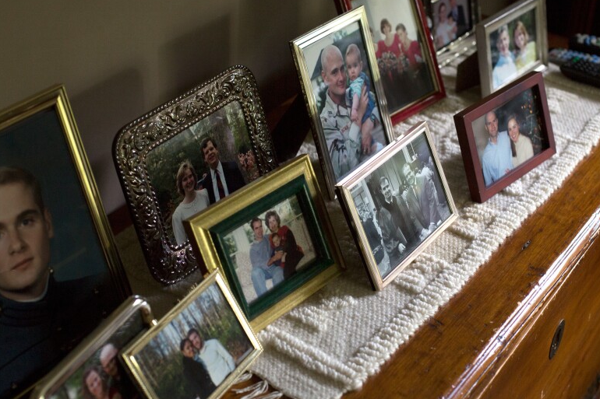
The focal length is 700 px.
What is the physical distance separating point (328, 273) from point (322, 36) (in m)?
0.30

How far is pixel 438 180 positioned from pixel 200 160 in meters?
0.29

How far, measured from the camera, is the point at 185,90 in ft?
3.12

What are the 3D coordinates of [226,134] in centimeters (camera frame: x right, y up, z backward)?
(-9, 8, -81)

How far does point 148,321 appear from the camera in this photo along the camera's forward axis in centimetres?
62

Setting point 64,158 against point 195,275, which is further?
point 195,275

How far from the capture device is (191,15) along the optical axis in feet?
2.96

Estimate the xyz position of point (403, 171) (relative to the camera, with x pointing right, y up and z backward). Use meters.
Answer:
(0.12, 0.03, -0.82)

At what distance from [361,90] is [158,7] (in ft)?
0.93

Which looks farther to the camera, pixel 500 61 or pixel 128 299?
pixel 500 61

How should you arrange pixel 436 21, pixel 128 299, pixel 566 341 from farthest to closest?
1. pixel 436 21
2. pixel 566 341
3. pixel 128 299

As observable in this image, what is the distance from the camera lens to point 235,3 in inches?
37.7

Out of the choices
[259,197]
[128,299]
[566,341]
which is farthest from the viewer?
[566,341]

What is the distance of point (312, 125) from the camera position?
88 centimetres

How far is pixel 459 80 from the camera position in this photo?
114 cm

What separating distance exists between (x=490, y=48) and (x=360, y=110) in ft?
0.95

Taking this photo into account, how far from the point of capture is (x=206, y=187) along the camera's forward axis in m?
0.80

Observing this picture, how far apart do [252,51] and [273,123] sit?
113 millimetres

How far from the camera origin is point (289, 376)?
0.69 metres

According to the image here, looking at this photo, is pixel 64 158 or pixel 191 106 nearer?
pixel 64 158

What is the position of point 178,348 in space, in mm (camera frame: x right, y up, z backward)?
(-110, -135, -636)

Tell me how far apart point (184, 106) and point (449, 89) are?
558 millimetres

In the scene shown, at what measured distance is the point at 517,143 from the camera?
954 millimetres
